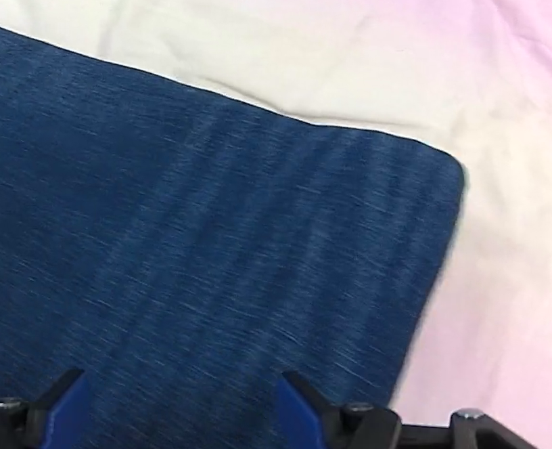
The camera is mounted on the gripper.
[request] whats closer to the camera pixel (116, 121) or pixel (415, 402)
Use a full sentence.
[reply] Between pixel (116, 121) and pixel (415, 402), the one that comes first in depth is pixel (415, 402).
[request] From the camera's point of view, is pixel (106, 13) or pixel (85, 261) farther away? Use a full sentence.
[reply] Between pixel (85, 261) and pixel (106, 13), the one lying at greater depth is pixel (106, 13).
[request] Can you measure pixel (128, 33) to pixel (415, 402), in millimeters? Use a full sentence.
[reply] Going straight from pixel (128, 33) to pixel (415, 402) covers 313mm.
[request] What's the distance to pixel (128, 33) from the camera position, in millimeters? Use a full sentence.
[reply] Pixel (128, 33) lies at roughly 351mm from the camera.
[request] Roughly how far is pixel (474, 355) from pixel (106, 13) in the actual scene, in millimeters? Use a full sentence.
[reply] Taking depth into account, pixel (474, 355) and pixel (106, 13) are 353mm apart.
